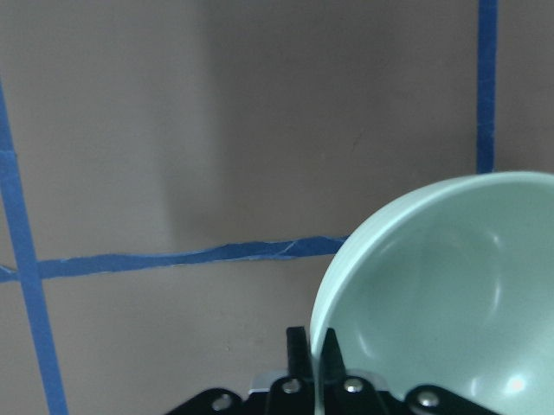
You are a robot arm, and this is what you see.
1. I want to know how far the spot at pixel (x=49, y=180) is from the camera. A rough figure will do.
Roughly 8 inches.
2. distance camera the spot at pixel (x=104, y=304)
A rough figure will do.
Close to 8 inches.
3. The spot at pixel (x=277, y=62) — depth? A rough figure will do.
Around 8 inches.
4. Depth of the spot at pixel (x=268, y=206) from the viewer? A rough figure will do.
Looks like 8 inches.
